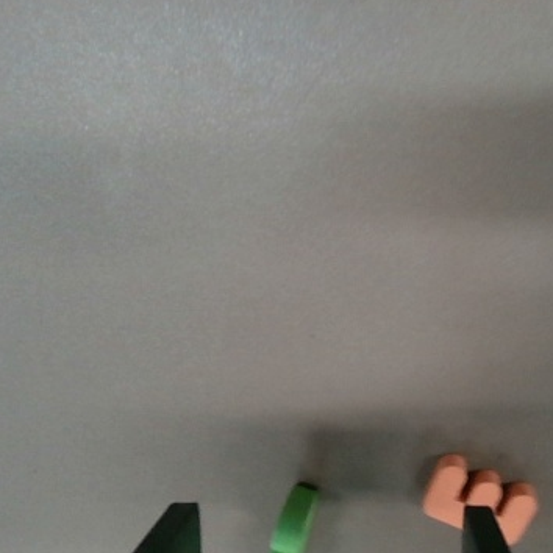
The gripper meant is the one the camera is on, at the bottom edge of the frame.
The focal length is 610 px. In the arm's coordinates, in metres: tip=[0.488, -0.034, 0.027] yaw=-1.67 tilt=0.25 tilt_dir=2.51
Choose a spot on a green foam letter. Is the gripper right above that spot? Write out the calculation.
Green foam letter: at (288, 538)
Going straight down, the gripper lands at: (349, 479)
Offset right in the image ≈ -0.016 m
Offset up in the image ≈ -0.010 m
Image right, in the arm's axes = (cos(yaw), sin(yaw)) = (cos(-1.67), sin(-1.67)) = (-0.099, -0.995)
Image up, in the arm's axes = (-sin(yaw), cos(yaw)) = (0.995, -0.099)
Move = offset right · image right + offset up · image up = -0.016 · (-0.099, -0.995) + (-0.010) · (0.995, -0.099) = (-0.008, 0.017) m
Target = tip + move = (0.488, -0.034) + (-0.008, 0.017) = (0.480, -0.017) m
Distance to move = √((-0.008)² + 0.017²) = 0.019 m
Lined up (within 0.02 m)? 0.019 < 0.02, so yes
